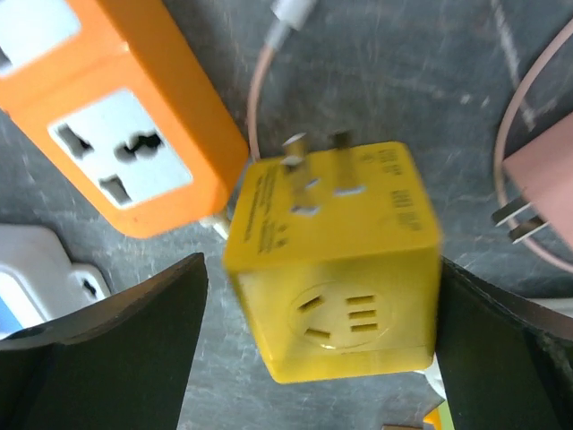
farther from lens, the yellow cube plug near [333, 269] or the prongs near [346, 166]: The prongs
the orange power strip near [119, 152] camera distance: 12.5 cm
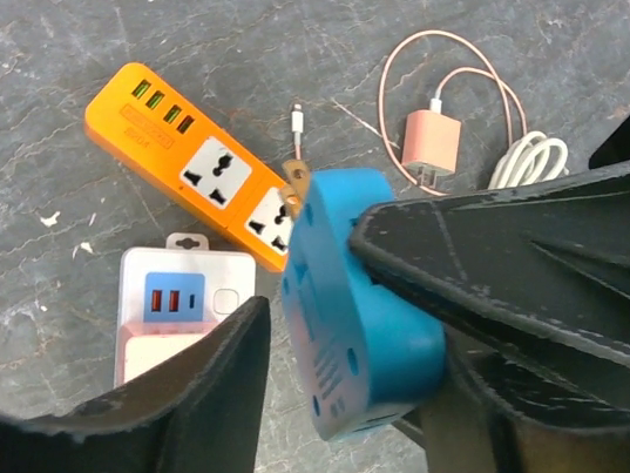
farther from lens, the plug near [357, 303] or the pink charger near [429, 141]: The pink charger
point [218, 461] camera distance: 8.5 cm
